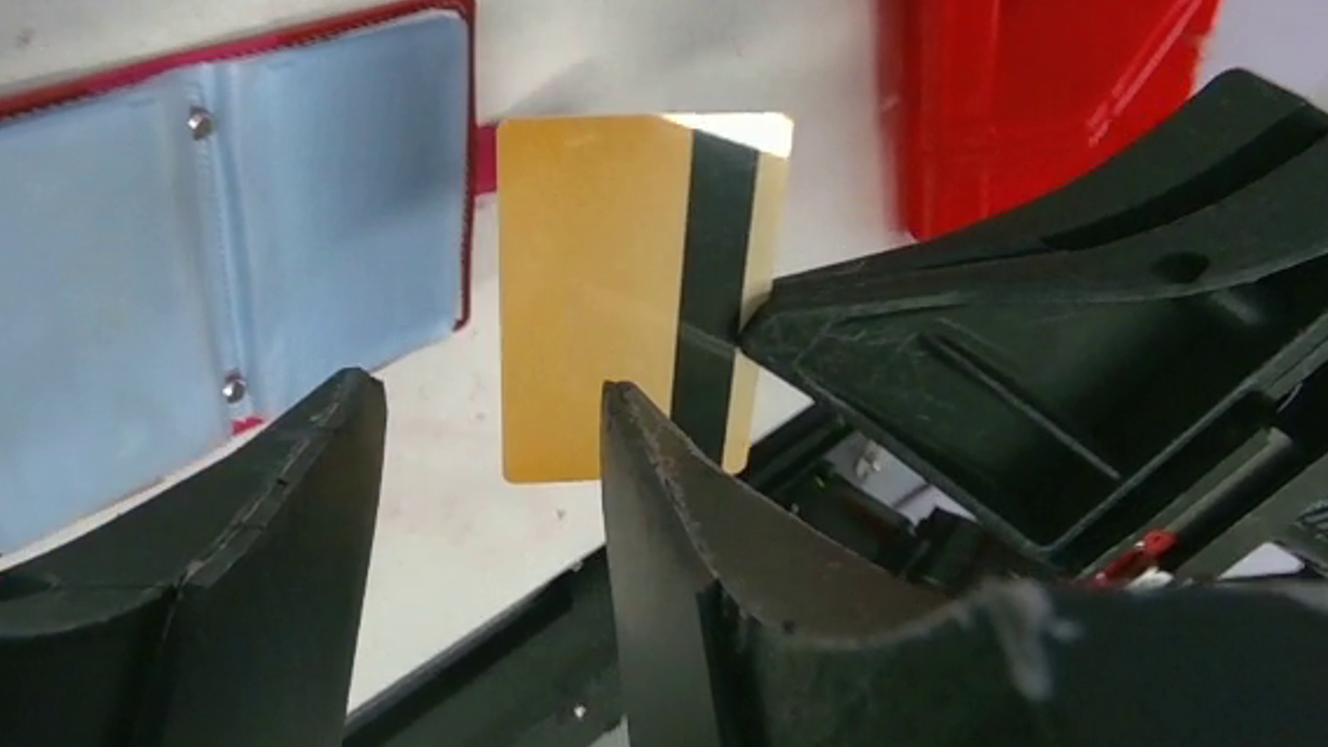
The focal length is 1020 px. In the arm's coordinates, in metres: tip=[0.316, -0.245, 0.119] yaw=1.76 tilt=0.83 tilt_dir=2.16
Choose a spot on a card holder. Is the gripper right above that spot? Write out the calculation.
Card holder: at (165, 244)
Spot straight below the gripper: (149, 167)
Gap right in the picture ~ -0.001 m
Gap up in the picture ~ -0.019 m
Picture right, in the arm's axes = (cos(yaw), sin(yaw)) = (cos(1.76), sin(1.76)) = (-0.188, 0.982)
Picture up, in the arm's axes = (-sin(yaw), cos(yaw)) = (-0.982, -0.188)
Move = gap right * picture right + gap up * picture up = -0.001 * (-0.188, 0.982) + (-0.019) * (-0.982, -0.188) = (0.019, 0.003) m
New position = tip + move = (0.316, -0.245) + (0.019, 0.003) = (0.335, -0.242) m
Distance to move = sqrt(0.019**2 + 0.003**2) = 0.019 m
Lined up (within 0.02 m)? 0.019 < 0.02, so yes
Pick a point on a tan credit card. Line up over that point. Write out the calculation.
Tan credit card: at (640, 197)
Spot straight below the gripper: (149, 167)
Gap right in the picture ~ 0.056 m
Gap up in the picture ~ 0.004 m
Picture right, in the arm's axes = (cos(yaw), sin(yaw)) = (cos(1.76), sin(1.76)) = (-0.188, 0.982)
Picture up, in the arm's axes = (-sin(yaw), cos(yaw)) = (-0.982, -0.188)
Move = gap right * picture right + gap up * picture up = 0.056 * (-0.188, 0.982) + 0.004 * (-0.982, -0.188) = (-0.014, 0.054) m
New position = tip + move = (0.316, -0.245) + (-0.014, 0.054) = (0.302, -0.191) m
Distance to move = sqrt((-0.014)**2 + 0.054**2) = 0.056 m
Lined up to begin with (within 0.02 m)? 0.056 >= 0.02, so no
